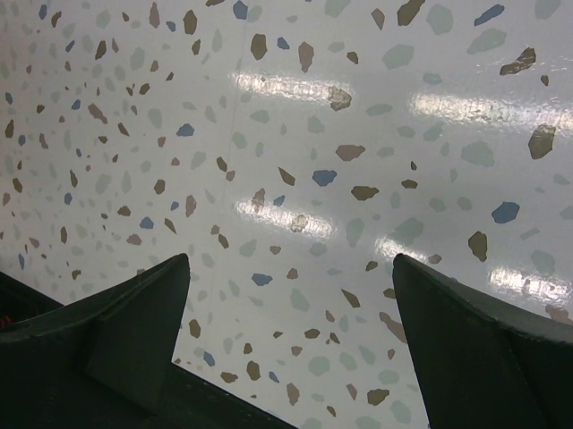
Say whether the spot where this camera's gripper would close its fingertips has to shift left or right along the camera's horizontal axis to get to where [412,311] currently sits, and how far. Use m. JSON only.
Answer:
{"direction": "right", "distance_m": 0.044}

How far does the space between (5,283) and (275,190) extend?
1.406ft

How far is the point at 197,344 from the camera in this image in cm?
34.2

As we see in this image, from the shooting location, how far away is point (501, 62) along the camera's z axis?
0.672ft

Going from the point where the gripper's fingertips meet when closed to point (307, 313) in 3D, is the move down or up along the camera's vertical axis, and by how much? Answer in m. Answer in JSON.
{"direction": "down", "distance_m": 0.058}

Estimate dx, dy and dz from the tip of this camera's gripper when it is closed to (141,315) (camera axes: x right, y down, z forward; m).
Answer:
(-0.043, 0.010, -0.047)

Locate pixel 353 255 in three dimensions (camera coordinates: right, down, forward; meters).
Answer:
(0.044, 0.026, 0.262)

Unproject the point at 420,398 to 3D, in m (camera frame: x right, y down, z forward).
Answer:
(0.093, 0.131, 0.256)

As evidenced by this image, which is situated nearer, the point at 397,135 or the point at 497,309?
the point at 497,309

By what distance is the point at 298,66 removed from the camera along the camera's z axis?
0.257m

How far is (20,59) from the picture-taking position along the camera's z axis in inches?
15.40

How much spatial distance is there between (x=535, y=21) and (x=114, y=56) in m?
0.339

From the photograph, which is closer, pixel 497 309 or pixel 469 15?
pixel 497 309

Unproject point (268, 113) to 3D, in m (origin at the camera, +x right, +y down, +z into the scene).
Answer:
(-0.020, -0.083, 0.274)

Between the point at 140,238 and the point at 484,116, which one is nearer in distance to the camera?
the point at 484,116

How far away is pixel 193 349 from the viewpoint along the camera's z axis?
345 millimetres

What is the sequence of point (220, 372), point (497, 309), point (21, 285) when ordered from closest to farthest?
point (497, 309), point (220, 372), point (21, 285)

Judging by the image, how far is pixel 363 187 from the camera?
0.251 m

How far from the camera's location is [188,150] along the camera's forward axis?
0.311 m

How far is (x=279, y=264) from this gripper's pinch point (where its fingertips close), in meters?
0.142

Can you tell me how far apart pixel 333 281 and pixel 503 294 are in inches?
4.50

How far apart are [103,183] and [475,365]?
0.378 m

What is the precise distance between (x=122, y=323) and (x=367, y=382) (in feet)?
0.755

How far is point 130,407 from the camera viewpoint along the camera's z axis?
97 millimetres

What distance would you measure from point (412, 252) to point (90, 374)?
20.9 cm

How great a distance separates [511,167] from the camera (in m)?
0.211

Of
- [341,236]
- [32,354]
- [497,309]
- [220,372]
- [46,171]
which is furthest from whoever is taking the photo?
[46,171]
